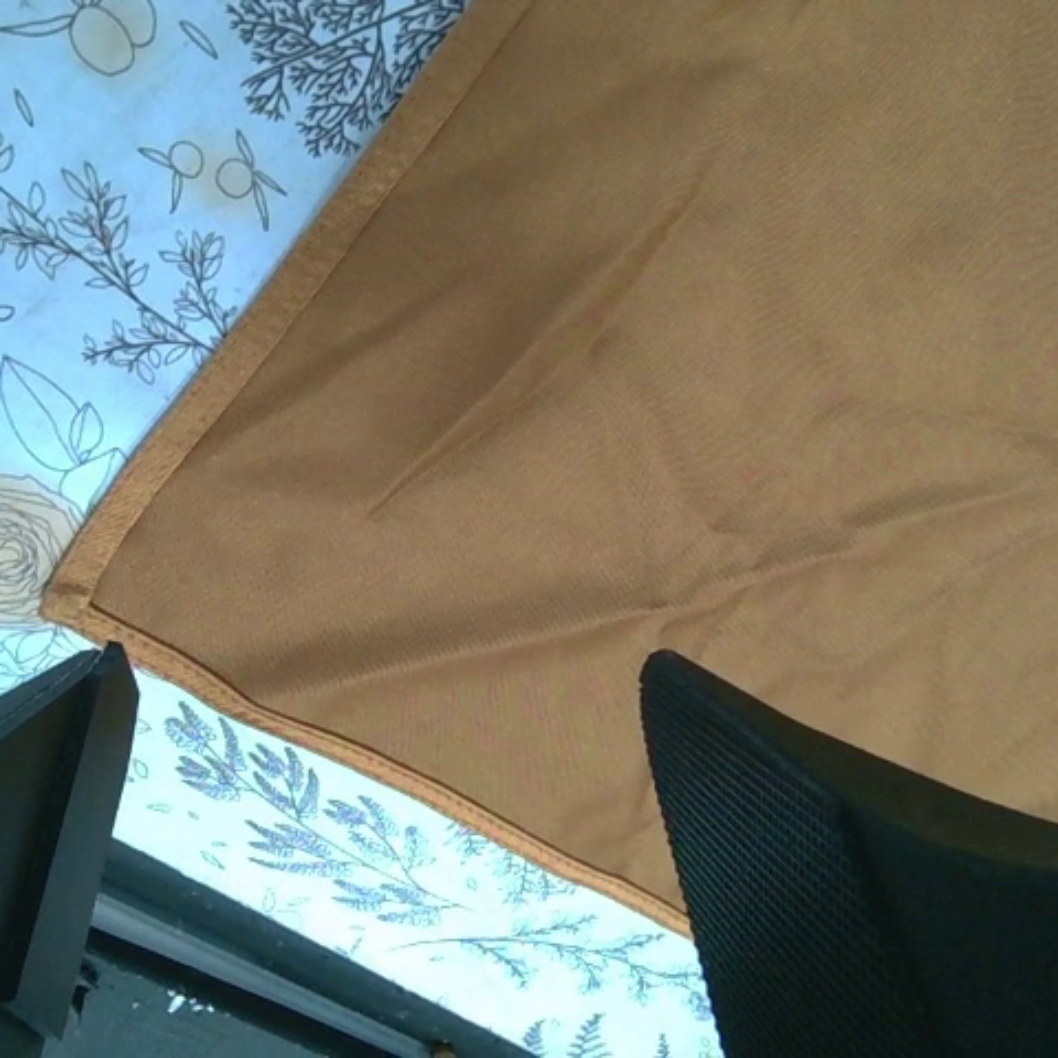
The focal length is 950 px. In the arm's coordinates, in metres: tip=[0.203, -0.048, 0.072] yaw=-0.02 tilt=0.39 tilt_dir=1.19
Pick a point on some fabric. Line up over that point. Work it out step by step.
Fabric: pixel (770, 358)
Going straight down, the gripper lands at: (342, 482)
Error right in the picture ≈ 0.093 m
Error up in the picture ≈ 0.024 m
Picture right, in the arm's axes = (cos(yaw), sin(yaw)) = (cos(-0.02), sin(-0.02)) = (1.000, -0.020)
Picture up, in the arm's axes = (-sin(yaw), cos(yaw)) = (0.020, 1.000)
Move = error right * picture right + error up * picture up = 0.093 * (1.000, -0.020) + 0.024 * (0.020, 1.000) = (0.093, 0.022) m
Goal = tip + move = (0.203, -0.048) + (0.093, 0.022) = (0.296, -0.026) m
Length of the move = sqrt(0.093^2 + 0.022^2) = 0.096 m
Lined up before the move (within 0.02 m)? 0.096 >= 0.02, so no
